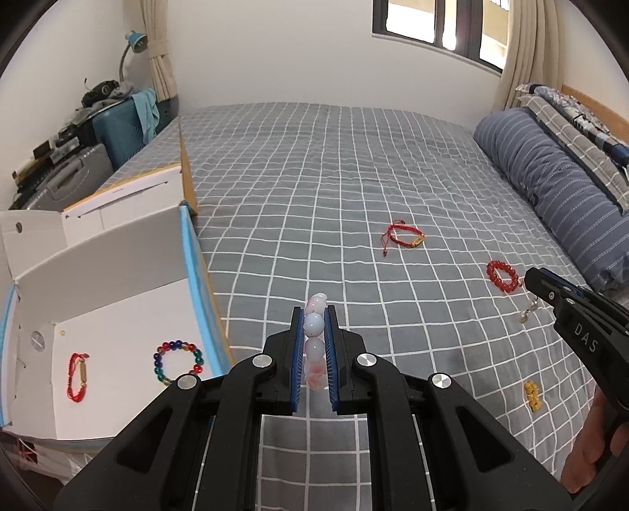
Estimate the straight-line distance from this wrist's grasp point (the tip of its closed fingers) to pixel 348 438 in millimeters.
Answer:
160

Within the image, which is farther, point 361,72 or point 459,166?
point 361,72

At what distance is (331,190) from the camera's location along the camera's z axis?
51.8cm

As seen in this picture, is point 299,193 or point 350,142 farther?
point 350,142

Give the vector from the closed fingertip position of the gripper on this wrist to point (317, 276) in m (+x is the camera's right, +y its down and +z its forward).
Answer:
(0.008, -0.009, 0.206)

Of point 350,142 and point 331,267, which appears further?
point 350,142

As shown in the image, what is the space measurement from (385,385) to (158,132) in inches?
49.56

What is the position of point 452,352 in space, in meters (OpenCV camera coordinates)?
(0.175, 0.119, 0.249)

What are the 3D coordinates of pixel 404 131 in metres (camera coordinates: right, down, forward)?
(0.362, -0.499, 0.810)

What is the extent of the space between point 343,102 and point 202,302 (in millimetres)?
1109

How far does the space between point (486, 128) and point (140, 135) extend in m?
1.489

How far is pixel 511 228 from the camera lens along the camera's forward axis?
1.498ft

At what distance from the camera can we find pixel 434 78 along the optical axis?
0.789 meters

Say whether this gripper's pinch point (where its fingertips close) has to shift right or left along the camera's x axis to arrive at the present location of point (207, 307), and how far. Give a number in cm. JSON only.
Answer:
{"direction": "left", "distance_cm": 9.1}

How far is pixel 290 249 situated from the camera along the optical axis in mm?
373

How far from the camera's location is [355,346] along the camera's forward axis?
0.088 m

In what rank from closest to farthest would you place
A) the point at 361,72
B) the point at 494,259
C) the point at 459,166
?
the point at 494,259 < the point at 459,166 < the point at 361,72

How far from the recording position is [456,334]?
26.7 centimetres

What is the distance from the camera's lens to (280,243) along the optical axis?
1.255ft

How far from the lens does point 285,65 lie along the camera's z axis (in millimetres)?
834

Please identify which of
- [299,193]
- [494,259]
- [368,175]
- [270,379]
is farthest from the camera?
[368,175]

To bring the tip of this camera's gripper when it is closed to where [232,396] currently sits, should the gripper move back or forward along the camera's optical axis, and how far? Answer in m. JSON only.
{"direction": "back", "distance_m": 0.073}

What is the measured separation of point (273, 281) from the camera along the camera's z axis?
0.325 m

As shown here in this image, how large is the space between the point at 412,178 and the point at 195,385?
0.666 metres

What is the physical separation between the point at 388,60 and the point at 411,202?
815mm

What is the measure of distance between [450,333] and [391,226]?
0.720 ft

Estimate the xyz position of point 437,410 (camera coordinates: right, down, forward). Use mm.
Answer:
(35, 42, 50)
